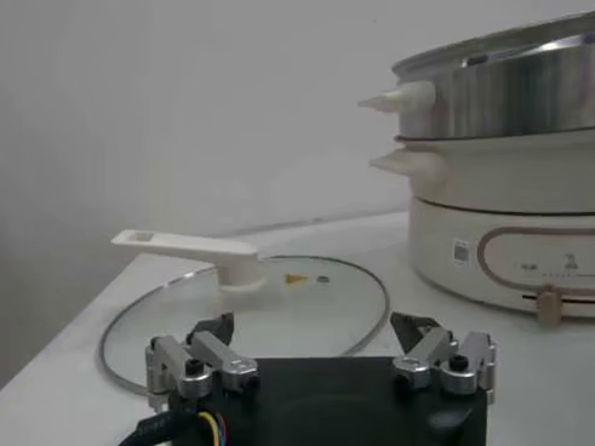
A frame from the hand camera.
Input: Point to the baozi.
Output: There isn't a baozi in this view.
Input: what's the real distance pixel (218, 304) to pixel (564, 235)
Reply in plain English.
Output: It comes to 32.0cm.
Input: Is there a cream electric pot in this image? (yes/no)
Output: yes
